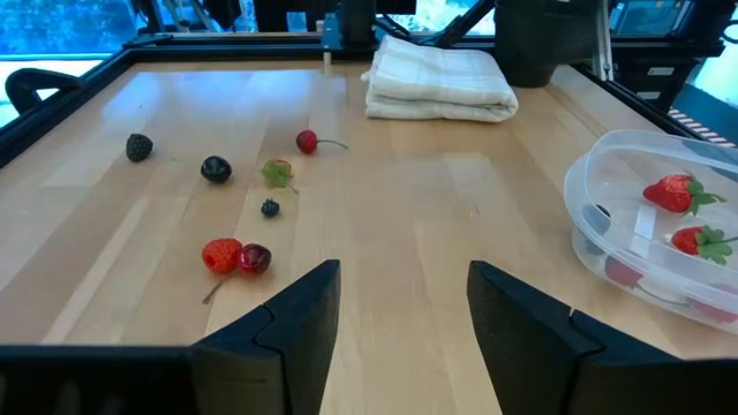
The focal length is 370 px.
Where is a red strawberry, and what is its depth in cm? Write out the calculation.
Pixel: (677, 194)
Edges: (682, 213), (685, 174)
Span in pixels = √((685 - 682)² + (213 - 174)²) = 39 px
Physical span ≈ 3.3 cm
Distance from the camera = focal length · physical span / span in pixels = 370 · 3.3 / 39 = 31.3 cm
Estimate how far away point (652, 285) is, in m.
0.231
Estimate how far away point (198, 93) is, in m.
0.493
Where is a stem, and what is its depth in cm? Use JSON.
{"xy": [211, 294], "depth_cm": 24.2}
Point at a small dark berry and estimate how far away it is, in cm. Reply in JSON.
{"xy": [270, 206], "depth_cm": 30.0}
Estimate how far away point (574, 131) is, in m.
0.429
